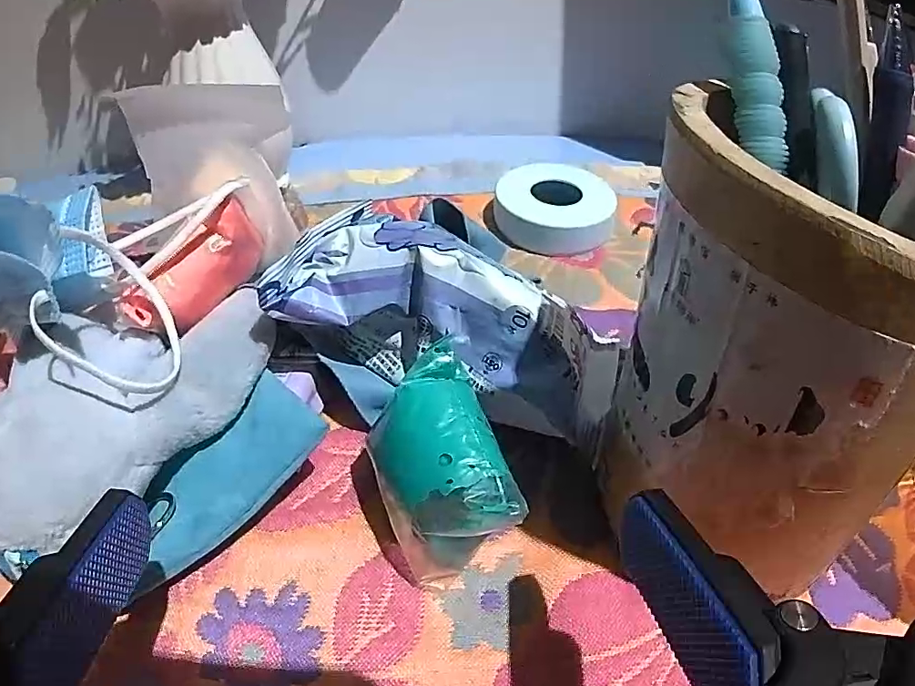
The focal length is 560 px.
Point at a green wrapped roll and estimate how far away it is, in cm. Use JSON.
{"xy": [448, 463], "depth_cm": 13.7}
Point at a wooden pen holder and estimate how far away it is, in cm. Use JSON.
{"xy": [785, 344], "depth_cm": 8.3}
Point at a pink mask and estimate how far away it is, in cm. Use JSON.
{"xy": [202, 262], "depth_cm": 19.1}
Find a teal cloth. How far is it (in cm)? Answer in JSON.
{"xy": [238, 472], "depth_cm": 16.7}
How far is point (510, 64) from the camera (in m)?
0.407
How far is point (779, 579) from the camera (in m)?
0.111
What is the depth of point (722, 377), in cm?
9.8
